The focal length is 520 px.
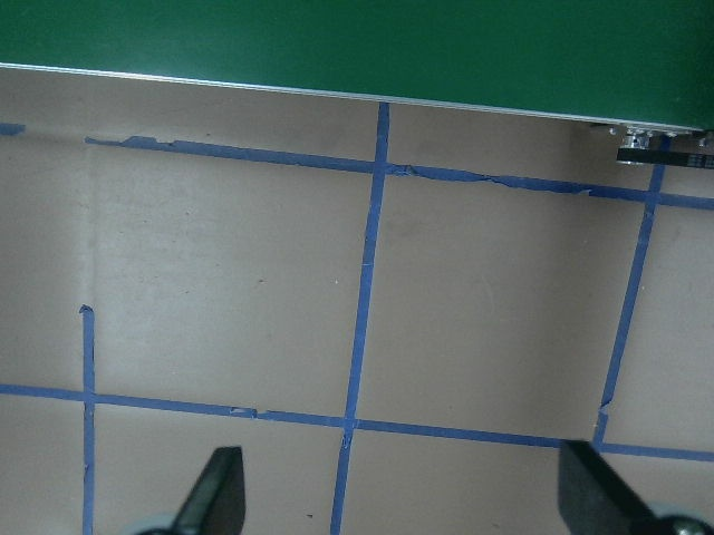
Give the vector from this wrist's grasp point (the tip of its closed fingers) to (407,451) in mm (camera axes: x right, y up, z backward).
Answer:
(35, -121, -342)

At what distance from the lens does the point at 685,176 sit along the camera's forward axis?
446 millimetres

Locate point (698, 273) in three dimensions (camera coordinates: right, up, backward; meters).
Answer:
(0.305, -0.005, -0.464)

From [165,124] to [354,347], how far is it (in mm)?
255

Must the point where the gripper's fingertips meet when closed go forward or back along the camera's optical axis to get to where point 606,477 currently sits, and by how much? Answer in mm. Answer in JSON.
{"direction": "back", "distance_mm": 39}

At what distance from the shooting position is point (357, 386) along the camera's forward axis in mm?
488

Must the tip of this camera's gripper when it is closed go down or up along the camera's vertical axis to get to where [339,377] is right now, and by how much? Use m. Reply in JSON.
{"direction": "down", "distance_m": 0.045}

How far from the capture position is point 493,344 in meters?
0.479

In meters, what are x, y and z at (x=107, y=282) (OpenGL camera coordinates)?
(-0.227, -0.014, -0.467)

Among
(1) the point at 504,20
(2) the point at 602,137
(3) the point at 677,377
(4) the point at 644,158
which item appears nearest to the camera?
(1) the point at 504,20

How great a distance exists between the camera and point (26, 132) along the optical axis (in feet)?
1.441

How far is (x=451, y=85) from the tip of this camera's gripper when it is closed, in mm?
278

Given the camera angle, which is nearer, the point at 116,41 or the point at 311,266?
the point at 116,41

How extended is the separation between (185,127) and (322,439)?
0.311 metres

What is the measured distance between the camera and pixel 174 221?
455mm

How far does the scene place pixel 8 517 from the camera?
518mm

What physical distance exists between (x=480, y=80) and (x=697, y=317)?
0.307 meters

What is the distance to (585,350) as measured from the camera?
480 mm

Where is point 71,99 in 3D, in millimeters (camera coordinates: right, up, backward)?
(-241, 141, -434)

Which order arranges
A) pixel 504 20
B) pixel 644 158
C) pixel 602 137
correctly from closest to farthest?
pixel 504 20 → pixel 644 158 → pixel 602 137

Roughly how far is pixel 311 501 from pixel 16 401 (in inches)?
11.78

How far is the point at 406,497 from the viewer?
512 millimetres

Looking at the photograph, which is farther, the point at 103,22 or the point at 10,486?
the point at 10,486

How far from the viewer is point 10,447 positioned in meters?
0.502

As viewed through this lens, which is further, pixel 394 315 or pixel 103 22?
pixel 394 315

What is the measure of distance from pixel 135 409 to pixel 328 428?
0.184m

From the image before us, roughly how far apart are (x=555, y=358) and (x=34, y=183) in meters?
0.491
